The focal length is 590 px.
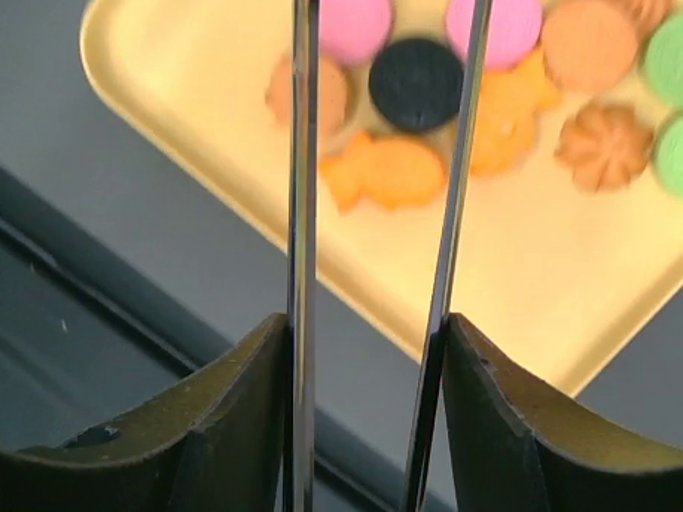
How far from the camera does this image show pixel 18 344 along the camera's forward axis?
0.342 m

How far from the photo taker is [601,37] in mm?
249

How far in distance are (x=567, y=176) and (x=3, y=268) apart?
0.309m

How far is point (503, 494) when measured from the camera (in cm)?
7.7

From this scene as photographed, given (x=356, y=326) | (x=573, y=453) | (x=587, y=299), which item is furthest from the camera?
(x=356, y=326)

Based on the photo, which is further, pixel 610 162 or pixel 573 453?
pixel 610 162

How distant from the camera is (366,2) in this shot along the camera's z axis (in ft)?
0.887

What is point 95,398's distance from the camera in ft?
1.115

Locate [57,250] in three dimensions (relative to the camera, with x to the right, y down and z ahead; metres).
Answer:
(-0.162, -0.003, 0.342)

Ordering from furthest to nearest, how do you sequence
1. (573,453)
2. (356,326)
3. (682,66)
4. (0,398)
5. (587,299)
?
(0,398), (356,326), (587,299), (682,66), (573,453)

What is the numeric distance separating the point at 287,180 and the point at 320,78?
0.054m

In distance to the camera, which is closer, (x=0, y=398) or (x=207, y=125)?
(x=207, y=125)

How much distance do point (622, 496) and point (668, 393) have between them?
0.935 feet

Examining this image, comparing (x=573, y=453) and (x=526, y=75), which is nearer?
(x=573, y=453)

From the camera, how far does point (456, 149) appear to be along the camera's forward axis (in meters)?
0.268

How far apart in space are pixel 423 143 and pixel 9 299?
0.812 ft

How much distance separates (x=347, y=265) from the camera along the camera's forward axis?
0.992 ft

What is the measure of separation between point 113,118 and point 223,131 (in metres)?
0.061

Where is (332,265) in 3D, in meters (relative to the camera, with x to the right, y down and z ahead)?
(-0.004, 0.005, 0.302)

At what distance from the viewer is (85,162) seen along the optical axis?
320 mm

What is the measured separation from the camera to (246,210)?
0.296 metres

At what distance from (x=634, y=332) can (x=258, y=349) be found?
22.4 cm

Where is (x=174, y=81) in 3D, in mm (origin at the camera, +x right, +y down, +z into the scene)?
(-85, -89, 301)
